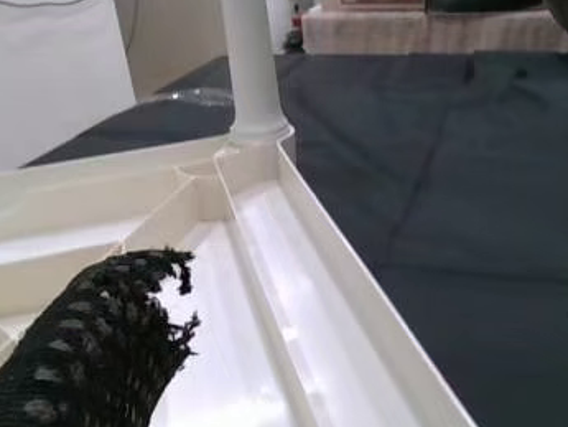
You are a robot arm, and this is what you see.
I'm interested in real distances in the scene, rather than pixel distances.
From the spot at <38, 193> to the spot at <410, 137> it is 300 millimeters.
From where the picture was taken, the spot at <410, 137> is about 571 millimeters away.
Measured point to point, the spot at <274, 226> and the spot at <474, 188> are 154 millimeters apart.
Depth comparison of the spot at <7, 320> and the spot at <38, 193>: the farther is the spot at <38, 193>.
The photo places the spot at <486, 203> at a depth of 442 millimeters.
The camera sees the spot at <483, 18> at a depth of 1080 millimeters.
